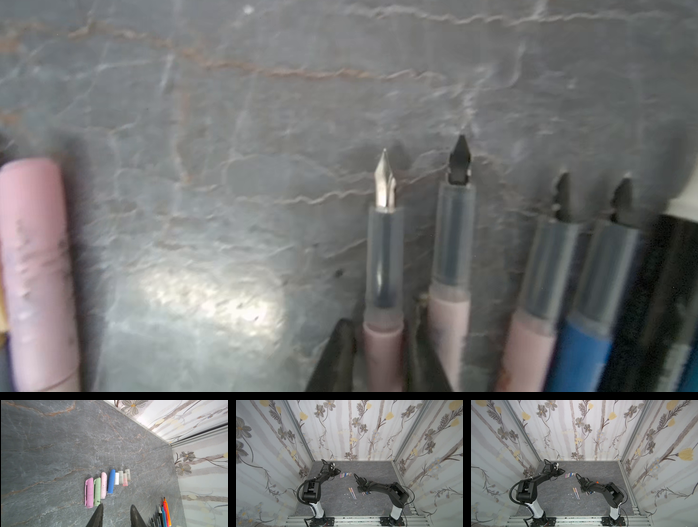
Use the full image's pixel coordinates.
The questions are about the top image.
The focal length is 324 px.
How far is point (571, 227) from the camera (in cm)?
9.2
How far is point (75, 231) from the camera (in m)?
0.096
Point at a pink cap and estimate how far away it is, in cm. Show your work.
Position in the image: (32, 270)
Opposite edges: (24, 159), (50, 388)
Size in the image = sqrt((50 - 24)^2 + (388 - 159)^2) = 230 px
Physical size ≈ 5.8 cm
Depth = focal length * physical size / size in the image = 324 * 5.8 / 230 = 8.2 cm
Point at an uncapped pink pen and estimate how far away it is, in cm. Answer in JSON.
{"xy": [384, 256], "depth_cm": 9.2}
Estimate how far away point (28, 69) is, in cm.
9.4
